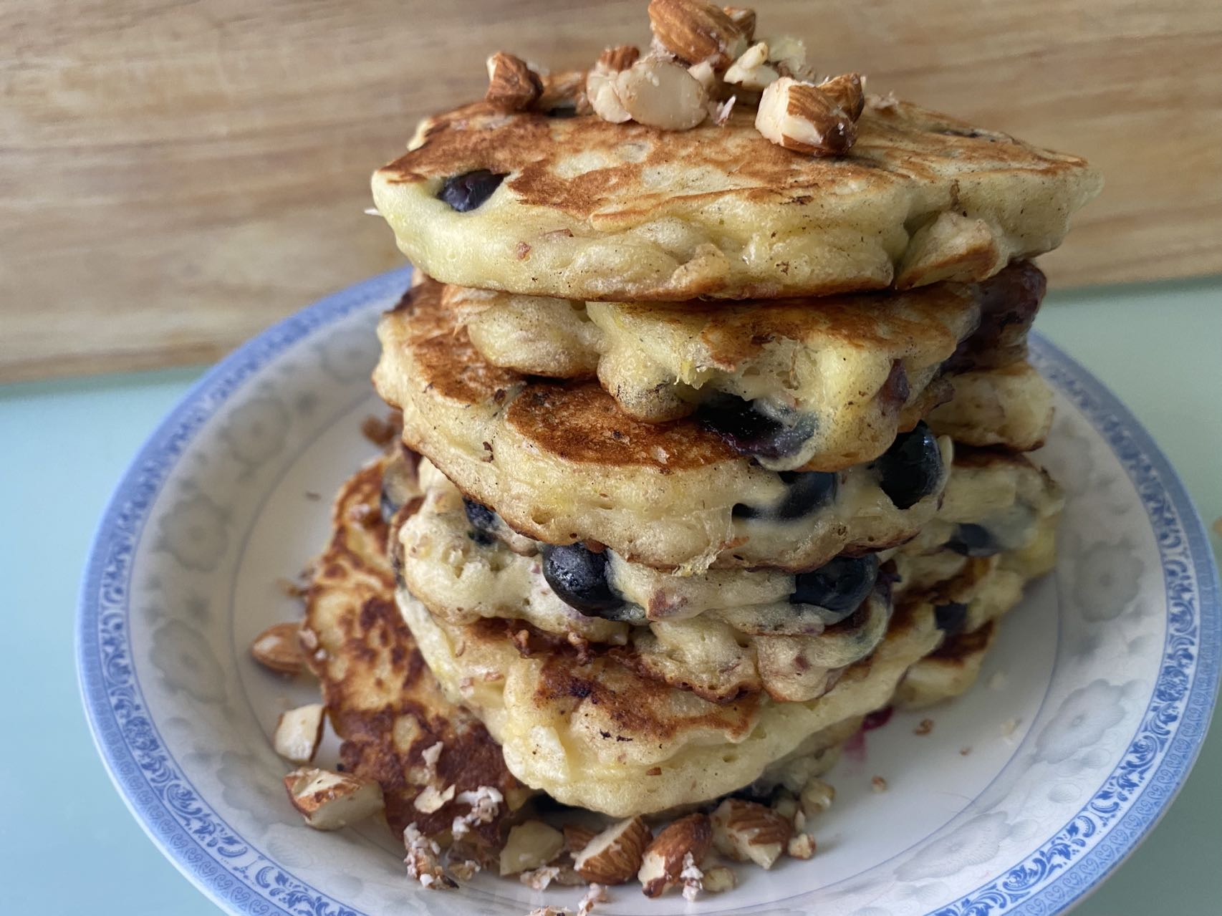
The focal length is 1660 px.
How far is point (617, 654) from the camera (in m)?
0.257
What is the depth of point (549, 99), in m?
0.267
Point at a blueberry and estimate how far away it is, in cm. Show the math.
Position in the image: (756, 427)
Edges: (695, 412), (806, 441)
Apparent span = sqrt((806 - 695)^2 + (441 - 412)^2) = 115 px
Actual span: about 1.6 cm
Depth = focal length * actual span / apparent span = 1660 * 1.6 / 115 = 23.1 cm
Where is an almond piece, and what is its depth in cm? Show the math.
Position in the image: (804, 119)
Edges: (760, 99), (854, 140)
Apparent span = sqrt((854 - 760)^2 + (140 - 99)^2) = 103 px
Actual span: about 1.4 cm
Depth = focal length * actual span / apparent span = 1660 * 1.4 / 103 = 22.6 cm
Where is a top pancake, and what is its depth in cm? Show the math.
Position in the image: (725, 205)
Edges: (378, 205), (1097, 190)
Apparent span = sqrt((1097 - 378)^2 + (205 - 190)^2) = 719 px
Actual span: about 9.8 cm
Depth = focal length * actual span / apparent span = 1660 * 9.8 / 719 = 22.6 cm
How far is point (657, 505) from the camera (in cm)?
22.5
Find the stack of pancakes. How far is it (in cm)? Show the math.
Position in the image: (713, 429)
Edges: (480, 722), (957, 124)
Apparent span = sqrt((957 - 480)^2 + (722 - 124)^2) = 765 px
Actual span: about 11.0 cm
Depth = focal length * actual span / apparent span = 1660 * 11.0 / 765 = 23.9 cm
